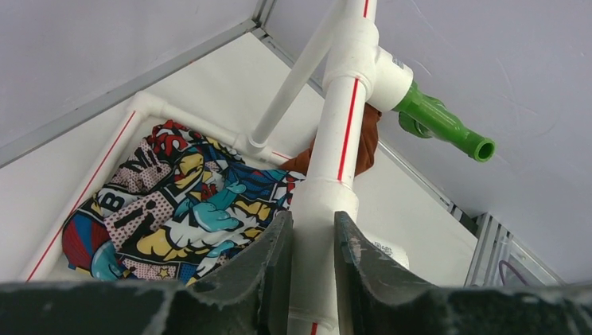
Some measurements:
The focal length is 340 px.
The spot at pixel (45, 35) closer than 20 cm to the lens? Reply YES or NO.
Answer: NO
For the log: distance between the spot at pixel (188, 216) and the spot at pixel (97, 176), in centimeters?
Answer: Around 13.9 cm.
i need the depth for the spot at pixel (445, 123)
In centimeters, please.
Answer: Maybe 26.4 cm.
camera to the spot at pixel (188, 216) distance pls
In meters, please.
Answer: Roughly 0.461 m from the viewpoint.
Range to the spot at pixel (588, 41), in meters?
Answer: Roughly 0.515 m from the viewpoint.
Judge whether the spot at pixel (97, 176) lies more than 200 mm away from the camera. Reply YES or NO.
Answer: YES
